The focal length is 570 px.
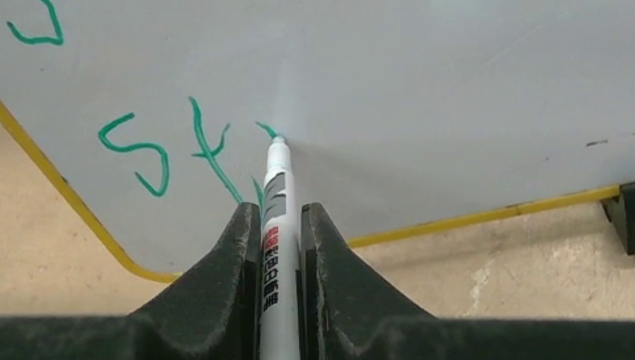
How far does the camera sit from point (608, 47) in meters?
0.186

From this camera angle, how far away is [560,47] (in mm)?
186

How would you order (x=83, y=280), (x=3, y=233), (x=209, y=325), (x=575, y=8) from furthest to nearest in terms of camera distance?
(x=3, y=233) > (x=83, y=280) > (x=575, y=8) > (x=209, y=325)

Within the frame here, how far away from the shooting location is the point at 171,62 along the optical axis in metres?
0.188

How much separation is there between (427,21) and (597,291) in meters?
0.129

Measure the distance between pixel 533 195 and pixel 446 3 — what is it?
9.1 cm

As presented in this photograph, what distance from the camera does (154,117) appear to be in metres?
0.203

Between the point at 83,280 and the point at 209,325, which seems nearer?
the point at 209,325

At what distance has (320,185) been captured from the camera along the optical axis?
0.225 metres

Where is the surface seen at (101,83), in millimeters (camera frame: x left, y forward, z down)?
(75, 193, -34)

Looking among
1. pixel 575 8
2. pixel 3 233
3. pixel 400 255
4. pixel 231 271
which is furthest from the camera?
pixel 3 233

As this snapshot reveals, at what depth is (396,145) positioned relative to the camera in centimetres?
21.2

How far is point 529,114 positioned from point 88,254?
9.55 inches

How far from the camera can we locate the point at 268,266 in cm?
12.4

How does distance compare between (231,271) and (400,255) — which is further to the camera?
(400,255)

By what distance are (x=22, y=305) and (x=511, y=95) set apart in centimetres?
27.9

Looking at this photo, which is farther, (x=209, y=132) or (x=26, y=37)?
(x=209, y=132)

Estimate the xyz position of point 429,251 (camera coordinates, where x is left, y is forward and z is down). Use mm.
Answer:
(-49, 257, 32)

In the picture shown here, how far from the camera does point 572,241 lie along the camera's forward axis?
241mm

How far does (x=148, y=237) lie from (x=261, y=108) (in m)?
0.087

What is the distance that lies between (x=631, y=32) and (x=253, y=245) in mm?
141

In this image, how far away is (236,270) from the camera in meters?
0.111

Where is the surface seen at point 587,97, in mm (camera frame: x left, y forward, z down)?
(-92, 199, -28)
